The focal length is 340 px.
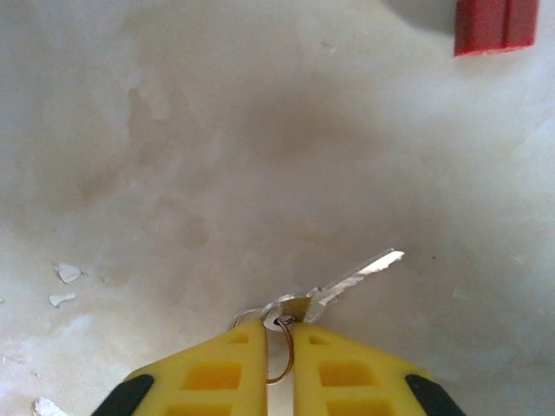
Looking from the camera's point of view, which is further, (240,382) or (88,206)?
(88,206)

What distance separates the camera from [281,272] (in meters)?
0.092

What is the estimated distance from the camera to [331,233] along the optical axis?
8.7 centimetres

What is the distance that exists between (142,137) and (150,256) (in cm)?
3.4

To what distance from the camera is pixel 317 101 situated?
0.265 ft

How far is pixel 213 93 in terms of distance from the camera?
85 millimetres

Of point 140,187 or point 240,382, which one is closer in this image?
point 240,382

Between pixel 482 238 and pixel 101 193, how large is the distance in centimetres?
10.1

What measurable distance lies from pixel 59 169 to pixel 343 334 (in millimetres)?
94

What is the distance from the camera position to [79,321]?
0.110m

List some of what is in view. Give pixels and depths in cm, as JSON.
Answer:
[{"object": "key", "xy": [352, 280], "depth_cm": 8.8}]

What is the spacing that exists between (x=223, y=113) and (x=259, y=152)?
0.044 ft

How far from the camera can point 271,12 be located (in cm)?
7.9

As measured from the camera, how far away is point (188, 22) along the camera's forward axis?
83 mm

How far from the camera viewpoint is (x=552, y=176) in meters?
0.074

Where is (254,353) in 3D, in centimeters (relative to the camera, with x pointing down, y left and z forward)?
(3.0, 0.5, 7.3)

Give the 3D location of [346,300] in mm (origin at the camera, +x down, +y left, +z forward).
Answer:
(23, -18, 90)
